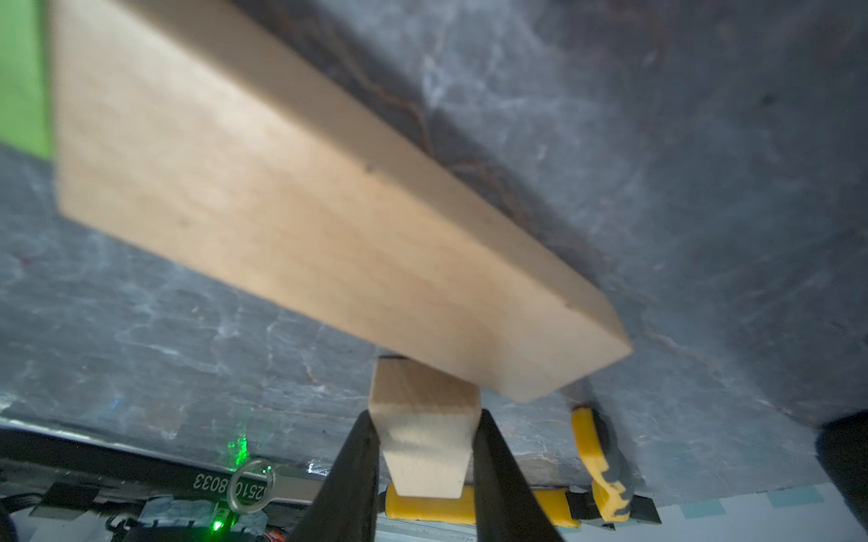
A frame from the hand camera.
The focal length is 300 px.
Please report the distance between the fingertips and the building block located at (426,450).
0.004 m
